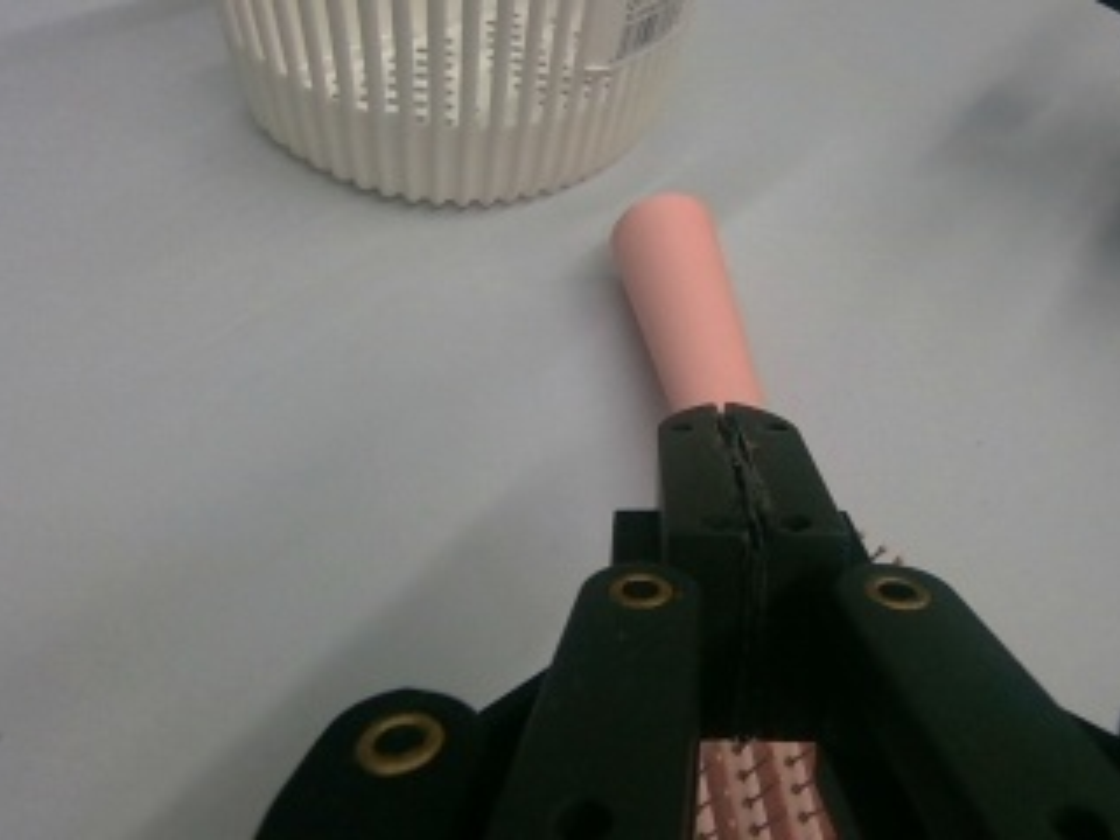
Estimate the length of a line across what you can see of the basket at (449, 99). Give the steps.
True size ≈ 12.4 cm
Opposite edges: (250, 103), (659, 103)
Size in pixels = 659 − 250 = 409 px
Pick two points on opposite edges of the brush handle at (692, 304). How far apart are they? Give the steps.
True size ≈ 2.6 cm
Opposite edges: (637, 320), (731, 293)
Size in pixels = √((731 − 637)² + (320 − 293)²) = 98 px
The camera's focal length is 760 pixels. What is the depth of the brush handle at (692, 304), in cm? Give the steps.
Depth = focal length × true size / size in pixels = 760 × 2.6 / 98 = 20.2 cm
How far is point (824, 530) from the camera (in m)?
0.079
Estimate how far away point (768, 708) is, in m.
0.081
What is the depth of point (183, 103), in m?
0.234
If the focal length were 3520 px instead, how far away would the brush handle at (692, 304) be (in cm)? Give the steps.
Depth = focal length × true size / size in pixels = 3520 × 2.6 / 98 = 93.4 cm
